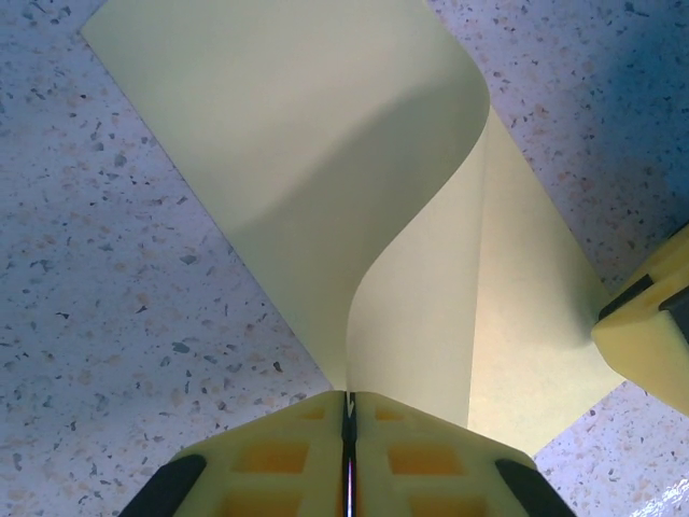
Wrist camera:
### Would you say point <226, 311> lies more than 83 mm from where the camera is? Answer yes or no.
yes

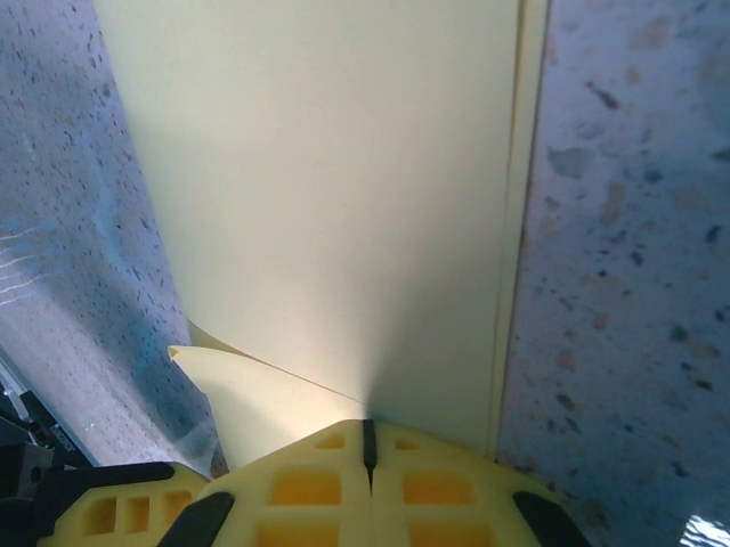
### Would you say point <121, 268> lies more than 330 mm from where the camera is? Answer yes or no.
no

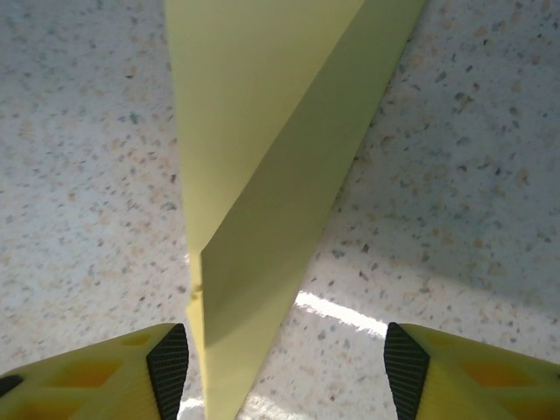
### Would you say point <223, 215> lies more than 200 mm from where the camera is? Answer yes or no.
no

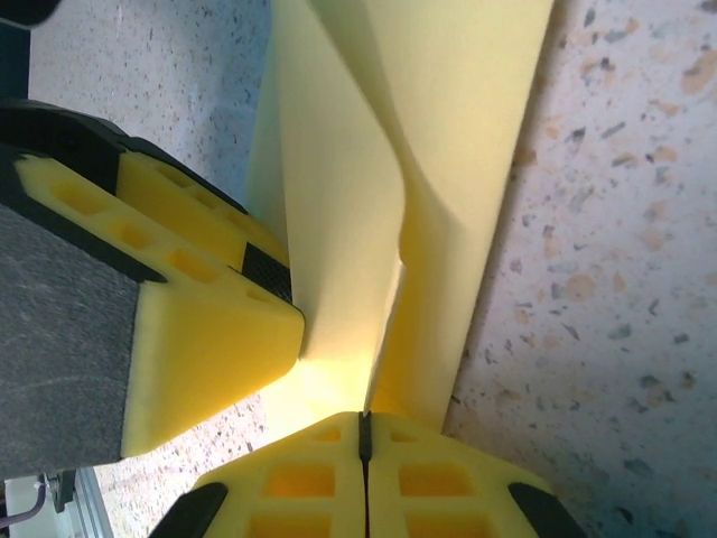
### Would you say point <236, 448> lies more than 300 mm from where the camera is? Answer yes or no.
no

